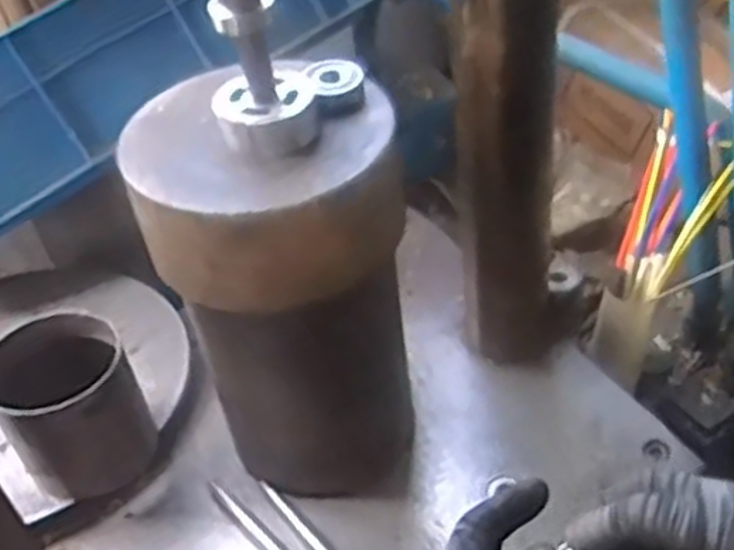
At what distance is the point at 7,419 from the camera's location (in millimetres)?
590

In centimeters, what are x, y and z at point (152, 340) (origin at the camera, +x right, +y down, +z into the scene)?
(-16.8, 5.4, 75.9)

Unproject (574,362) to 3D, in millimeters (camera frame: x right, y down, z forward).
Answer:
(160, 68, 697)

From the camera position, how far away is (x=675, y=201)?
0.728 meters

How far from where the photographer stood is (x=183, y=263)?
50.1 cm

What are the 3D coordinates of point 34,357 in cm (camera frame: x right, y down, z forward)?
(-20.5, 5.3, 60.1)

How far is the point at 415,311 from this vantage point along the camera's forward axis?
756 mm

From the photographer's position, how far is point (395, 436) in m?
0.647

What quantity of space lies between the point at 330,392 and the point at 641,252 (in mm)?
300

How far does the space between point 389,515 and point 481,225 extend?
20.6 cm

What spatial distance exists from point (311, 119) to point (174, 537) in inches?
11.78

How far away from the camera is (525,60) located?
0.549 metres

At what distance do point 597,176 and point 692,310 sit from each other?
20.8 centimetres

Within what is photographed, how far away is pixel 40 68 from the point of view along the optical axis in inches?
29.35

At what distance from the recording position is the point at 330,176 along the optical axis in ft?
1.575

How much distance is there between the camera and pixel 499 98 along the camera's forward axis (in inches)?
22.18

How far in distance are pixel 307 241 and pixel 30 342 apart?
23.2 centimetres

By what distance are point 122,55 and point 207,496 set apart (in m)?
0.349
